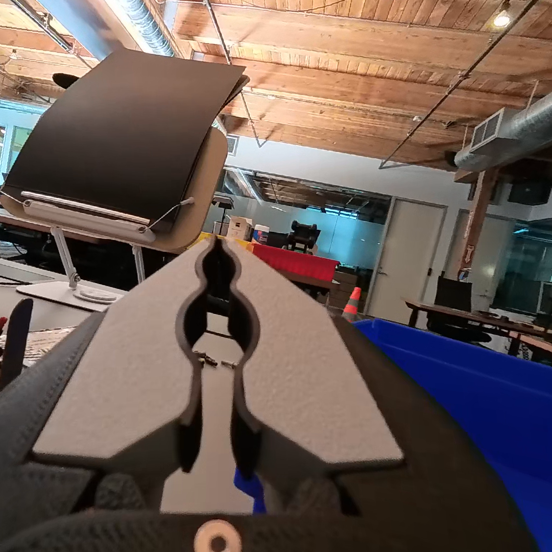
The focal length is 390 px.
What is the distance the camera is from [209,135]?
0.637 meters

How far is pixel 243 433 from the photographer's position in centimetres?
7.4

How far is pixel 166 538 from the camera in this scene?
0.049 m

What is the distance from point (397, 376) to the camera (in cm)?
8.3

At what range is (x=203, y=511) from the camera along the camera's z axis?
219mm

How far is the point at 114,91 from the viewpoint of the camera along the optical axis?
0.682 meters

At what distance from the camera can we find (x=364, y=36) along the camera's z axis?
14.268 ft
